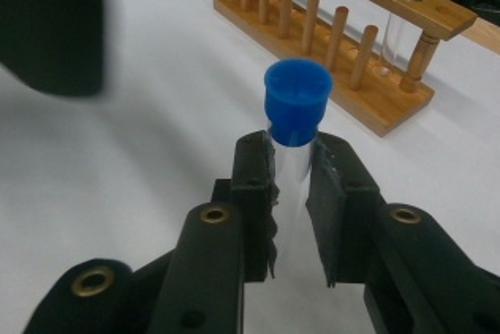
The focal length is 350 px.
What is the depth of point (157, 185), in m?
0.238
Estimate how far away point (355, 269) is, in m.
0.080
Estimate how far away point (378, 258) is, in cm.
7.3
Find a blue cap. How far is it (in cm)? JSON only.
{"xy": [299, 83], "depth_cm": 6.9}
